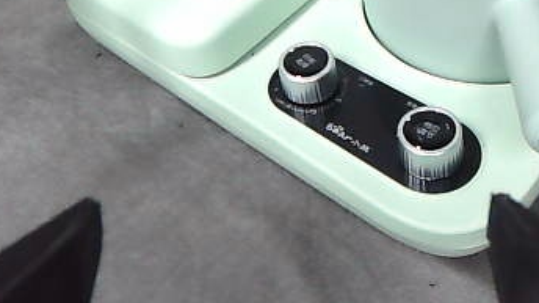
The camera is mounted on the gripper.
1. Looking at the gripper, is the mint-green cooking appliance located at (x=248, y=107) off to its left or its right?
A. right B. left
B
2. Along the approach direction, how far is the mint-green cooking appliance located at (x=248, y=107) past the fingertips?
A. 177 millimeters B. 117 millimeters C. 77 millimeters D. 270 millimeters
D
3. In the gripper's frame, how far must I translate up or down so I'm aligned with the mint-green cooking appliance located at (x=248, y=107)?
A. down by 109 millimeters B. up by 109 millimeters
A
